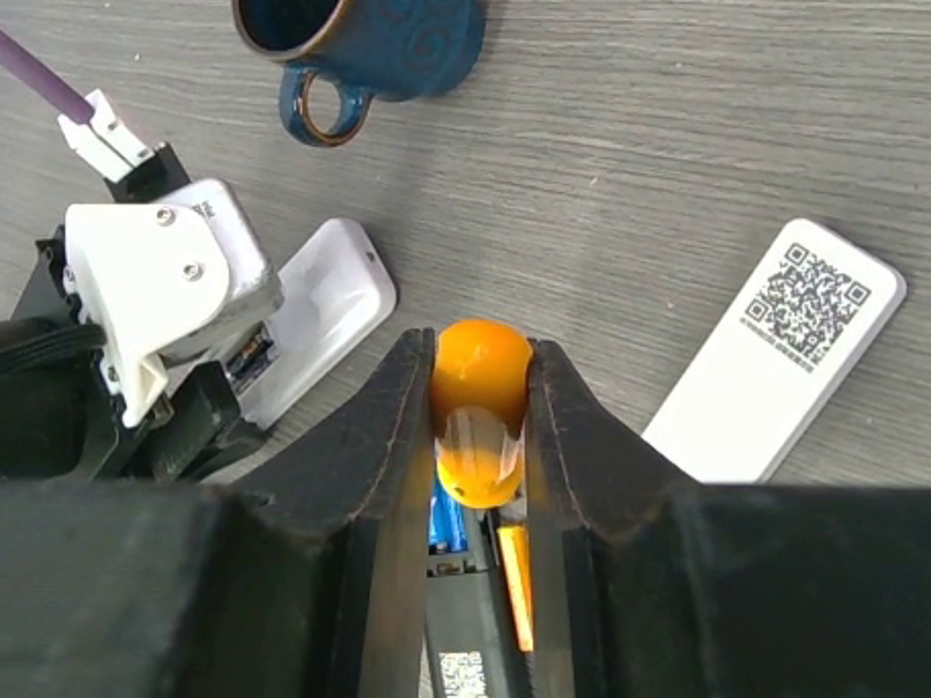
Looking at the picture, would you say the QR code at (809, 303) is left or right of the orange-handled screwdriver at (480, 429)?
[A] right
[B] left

[A]

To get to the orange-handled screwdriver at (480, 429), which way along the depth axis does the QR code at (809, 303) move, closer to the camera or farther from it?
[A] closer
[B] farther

[A]

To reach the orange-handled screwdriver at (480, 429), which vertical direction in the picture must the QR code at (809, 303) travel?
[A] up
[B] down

[B]

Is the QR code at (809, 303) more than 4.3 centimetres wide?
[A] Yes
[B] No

[B]

